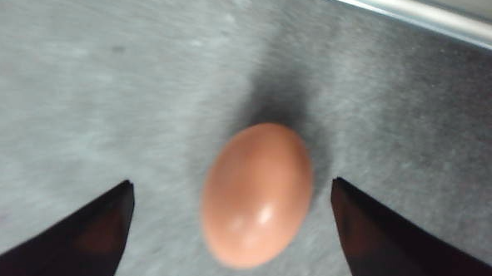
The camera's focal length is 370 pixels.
The egg has a depth from the camera of 141 millimetres.
The left-right offset of the egg with respect to the end effector is 9 millimetres right.
